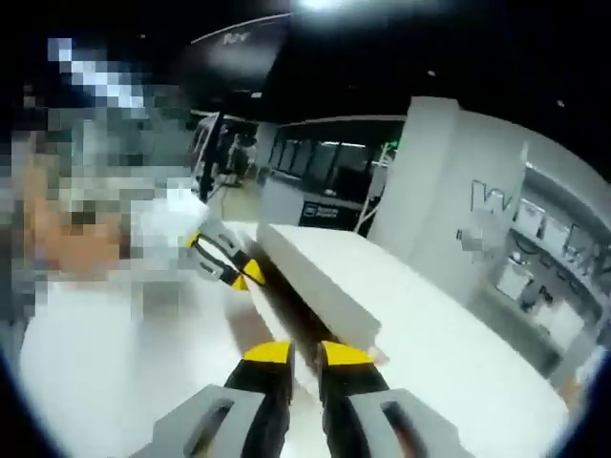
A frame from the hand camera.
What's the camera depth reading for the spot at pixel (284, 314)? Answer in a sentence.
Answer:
The camera is 24.7 cm from the spot at pixel (284, 314).
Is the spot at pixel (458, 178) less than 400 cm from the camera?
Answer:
yes
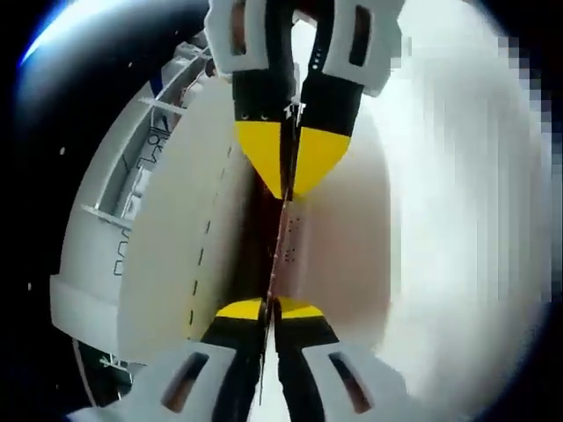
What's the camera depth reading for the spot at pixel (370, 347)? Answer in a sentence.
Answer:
The camera is 11.2 cm from the spot at pixel (370, 347).
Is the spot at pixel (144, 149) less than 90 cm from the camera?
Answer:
no
